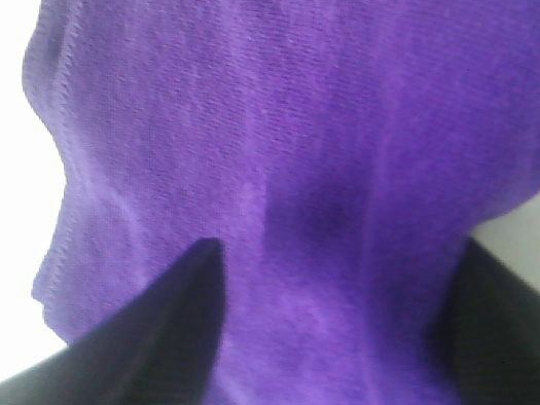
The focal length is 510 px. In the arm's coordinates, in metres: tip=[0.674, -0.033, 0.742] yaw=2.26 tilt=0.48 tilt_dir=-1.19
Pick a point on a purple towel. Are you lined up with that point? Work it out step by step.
Purple towel: pixel (325, 91)
Where the gripper would land: (335, 268)
Error right in the picture ≈ -0.003 m
Error up in the picture ≈ 0.042 m
Picture right, in the arm's axes = (cos(yaw), sin(yaw)) = (cos(2.26), sin(2.26)) = (-0.636, 0.772)
Picture up, in the arm's axes = (-sin(yaw), cos(yaw)) = (-0.772, -0.636)
Move = error right · picture right + error up · picture up = -0.003 · (-0.636, 0.772) + 0.042 · (-0.772, -0.636) = (-0.031, -0.029) m
Goal = tip + move = (0.674, -0.033) + (-0.031, -0.029) = (0.643, -0.062) m
Length of the move = √((-0.031)² + (-0.029)²) = 0.042 m
Lined up (within 0.02 m)? 0.042 ≥ 0.02, so no
